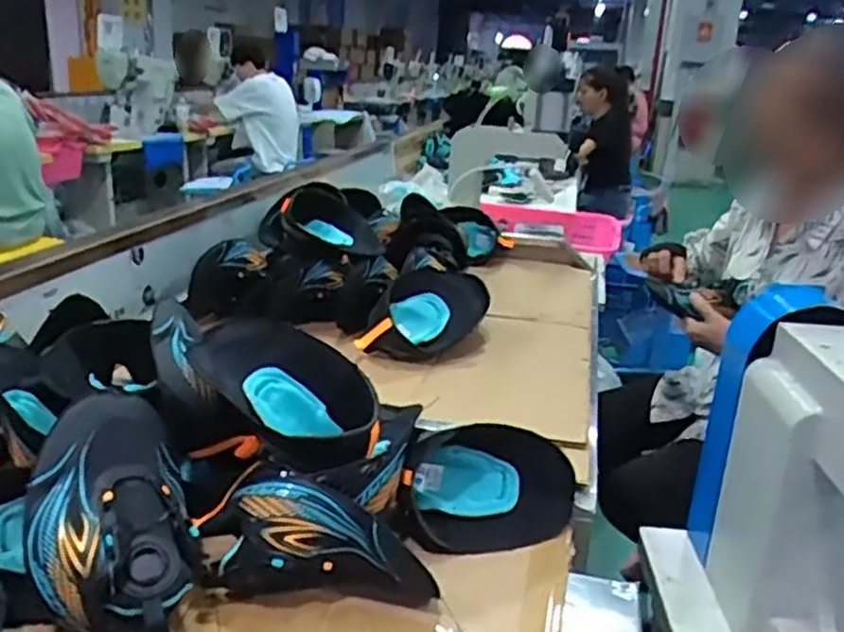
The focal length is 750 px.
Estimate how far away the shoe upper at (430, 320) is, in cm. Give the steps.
Endpoints: (354, 344), (489, 293)
Physical span ≈ 22.0 cm
Apparent span = √((489 − 354)² + (344 − 293)²) = 144 px
Distance from the camera = focal length × physical span ÷ apparent span = 750 × 22.0 ÷ 144 = 114.6 cm
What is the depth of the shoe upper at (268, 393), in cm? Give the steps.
Endpoints: (152, 316), (378, 439)
Physical span ≈ 23.8 cm
Apparent span = √((378 − 152)² + (439 − 316)²) = 257 px
Distance from the camera = focal length × physical span ÷ apparent span = 750 × 23.8 ÷ 257 = 69.5 cm
